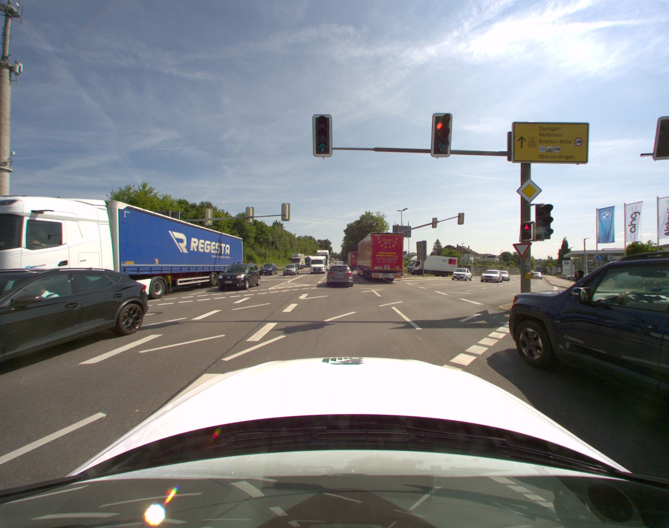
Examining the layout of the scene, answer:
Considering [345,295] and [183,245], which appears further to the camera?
[183,245]

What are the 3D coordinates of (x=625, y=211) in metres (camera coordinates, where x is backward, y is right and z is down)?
(-24.13, 27.64, -4.84)

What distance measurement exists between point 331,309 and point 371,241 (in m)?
11.5

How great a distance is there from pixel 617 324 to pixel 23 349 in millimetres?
7635

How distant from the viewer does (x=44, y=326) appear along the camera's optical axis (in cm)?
397

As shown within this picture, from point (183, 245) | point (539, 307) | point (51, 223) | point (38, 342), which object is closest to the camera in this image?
point (539, 307)

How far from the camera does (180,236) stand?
13.7 m

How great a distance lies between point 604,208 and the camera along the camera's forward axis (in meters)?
25.7

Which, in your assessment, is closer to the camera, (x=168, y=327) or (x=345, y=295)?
(x=168, y=327)

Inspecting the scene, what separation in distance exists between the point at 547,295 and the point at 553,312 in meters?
0.46

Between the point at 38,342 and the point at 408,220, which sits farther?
the point at 408,220

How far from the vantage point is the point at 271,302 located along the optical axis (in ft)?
32.2

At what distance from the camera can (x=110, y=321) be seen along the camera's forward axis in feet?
17.0

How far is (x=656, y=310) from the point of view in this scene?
2320 millimetres

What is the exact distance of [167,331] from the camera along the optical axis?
5758 millimetres

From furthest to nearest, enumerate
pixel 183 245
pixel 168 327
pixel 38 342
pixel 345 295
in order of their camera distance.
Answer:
1. pixel 183 245
2. pixel 345 295
3. pixel 168 327
4. pixel 38 342

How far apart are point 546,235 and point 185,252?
1654 cm

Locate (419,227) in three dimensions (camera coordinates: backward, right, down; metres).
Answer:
(-26.81, 8.63, -3.74)

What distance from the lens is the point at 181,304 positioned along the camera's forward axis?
9959mm

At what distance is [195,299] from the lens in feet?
36.2

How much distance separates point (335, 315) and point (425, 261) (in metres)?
39.2

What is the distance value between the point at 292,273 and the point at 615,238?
35.0 metres

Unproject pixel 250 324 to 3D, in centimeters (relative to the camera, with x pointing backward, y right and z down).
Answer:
(-633, -225, 155)
